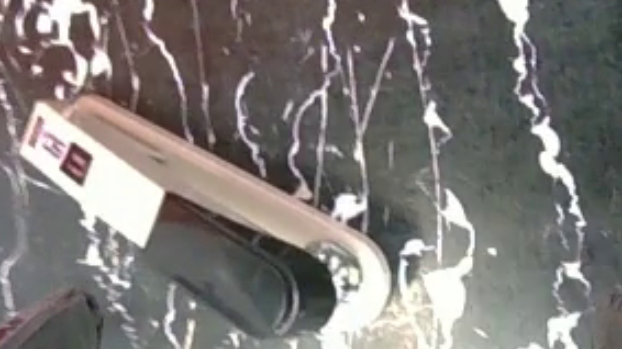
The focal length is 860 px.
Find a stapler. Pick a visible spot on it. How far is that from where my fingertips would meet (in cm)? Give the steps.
Where the fingertips would meet: at (347, 316), depth ≈ 14.9 cm
Stapler: at (273, 262), depth ≈ 26.8 cm
Forward = object depth - fingertip depth = 26.8 - 14.9 = 11.9 cm
Right of the fingertips ≈ -2.4 cm
Down from the fingertips ≈ -0.1 cm
Straight-line distance = √(forward² + right² + down²) = √(11.9² + (-2.4)² + (-0.1)²) = 12.1 cm
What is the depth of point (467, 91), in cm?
30.0
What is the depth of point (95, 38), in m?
0.358
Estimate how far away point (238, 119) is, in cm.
33.5
